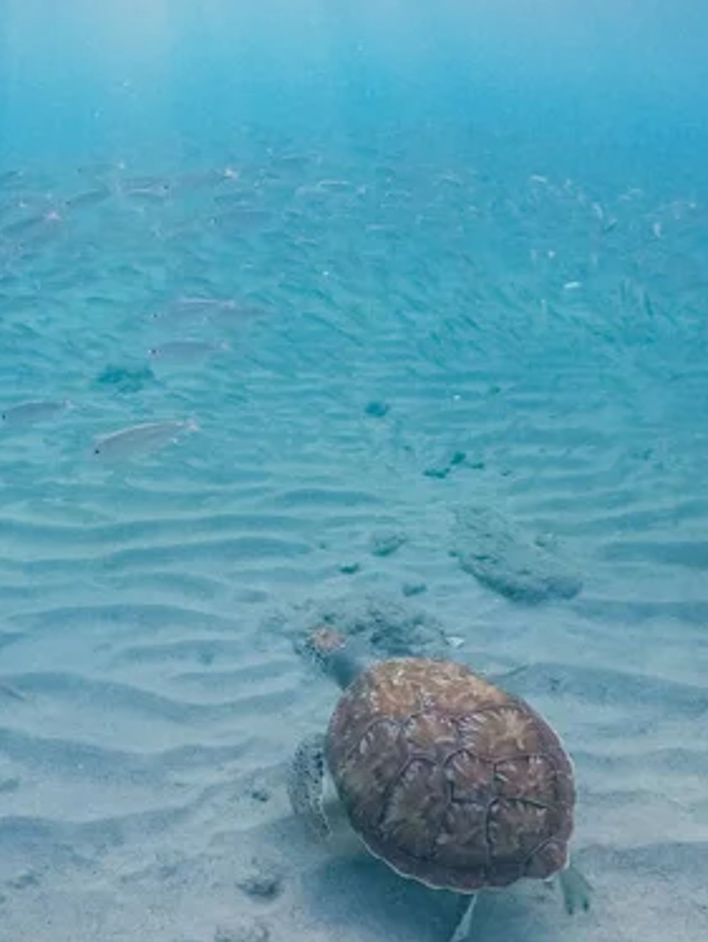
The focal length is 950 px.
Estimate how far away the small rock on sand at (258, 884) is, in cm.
454.7
